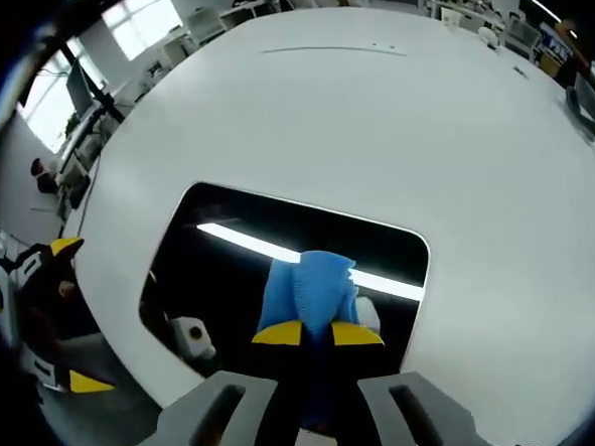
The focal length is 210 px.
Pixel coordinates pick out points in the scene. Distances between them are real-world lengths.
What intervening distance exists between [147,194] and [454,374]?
1.236ft

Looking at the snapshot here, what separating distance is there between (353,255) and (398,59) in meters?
0.344

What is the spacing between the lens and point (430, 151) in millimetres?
167

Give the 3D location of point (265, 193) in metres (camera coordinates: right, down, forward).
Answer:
(-0.028, -0.026, 0.185)

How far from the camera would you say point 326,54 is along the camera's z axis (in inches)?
11.33

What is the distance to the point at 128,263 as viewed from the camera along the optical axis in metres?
0.197

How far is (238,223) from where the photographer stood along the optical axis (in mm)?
173

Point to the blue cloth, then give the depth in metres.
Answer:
(309, 288), 0.110 metres

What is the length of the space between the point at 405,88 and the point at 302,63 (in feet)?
0.576

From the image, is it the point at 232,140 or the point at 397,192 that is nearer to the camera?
the point at 397,192

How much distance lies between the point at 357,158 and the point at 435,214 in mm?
84

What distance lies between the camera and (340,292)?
112mm

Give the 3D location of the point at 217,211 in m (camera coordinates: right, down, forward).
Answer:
(-0.072, -0.010, 0.183)

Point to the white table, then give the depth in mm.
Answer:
(375,132), 188 mm

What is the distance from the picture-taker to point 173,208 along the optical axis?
0.208 metres

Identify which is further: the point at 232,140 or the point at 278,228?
the point at 232,140

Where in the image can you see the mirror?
(234, 273)

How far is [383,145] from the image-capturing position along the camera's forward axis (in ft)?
0.591

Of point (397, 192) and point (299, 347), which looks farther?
point (397, 192)

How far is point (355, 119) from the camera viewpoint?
201 mm
